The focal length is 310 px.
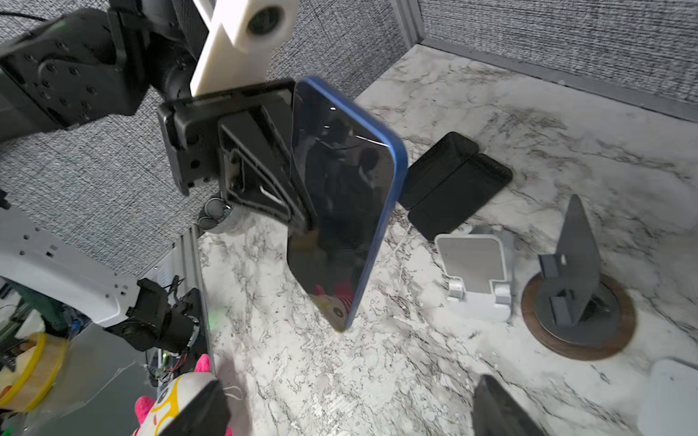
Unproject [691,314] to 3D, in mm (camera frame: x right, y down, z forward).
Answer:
(307, 82, 289)

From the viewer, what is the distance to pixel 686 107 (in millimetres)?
402

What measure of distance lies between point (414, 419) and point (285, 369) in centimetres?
19.8

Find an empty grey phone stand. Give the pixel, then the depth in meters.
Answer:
[579, 288], 0.250 meters

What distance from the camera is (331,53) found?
2.468 ft

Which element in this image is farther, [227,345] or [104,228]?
[104,228]

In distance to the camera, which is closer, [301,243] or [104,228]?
[301,243]

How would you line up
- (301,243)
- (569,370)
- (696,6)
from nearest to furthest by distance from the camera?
1. (301,243)
2. (569,370)
3. (696,6)

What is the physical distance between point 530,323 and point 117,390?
0.735 meters

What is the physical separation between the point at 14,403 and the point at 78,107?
2.839 ft

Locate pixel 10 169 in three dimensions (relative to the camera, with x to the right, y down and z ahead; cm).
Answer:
(-66.5, -8.8, 58.0)

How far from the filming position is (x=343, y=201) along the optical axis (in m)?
0.153

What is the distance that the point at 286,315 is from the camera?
0.499 meters

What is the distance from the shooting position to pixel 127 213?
0.719 metres

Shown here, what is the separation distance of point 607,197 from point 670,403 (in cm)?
20.3

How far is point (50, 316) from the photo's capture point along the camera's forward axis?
782 mm

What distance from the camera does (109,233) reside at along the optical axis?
2.366ft

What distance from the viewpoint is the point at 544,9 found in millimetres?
502

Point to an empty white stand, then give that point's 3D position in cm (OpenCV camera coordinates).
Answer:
(478, 264), at (13.7, 4.7, 33.6)
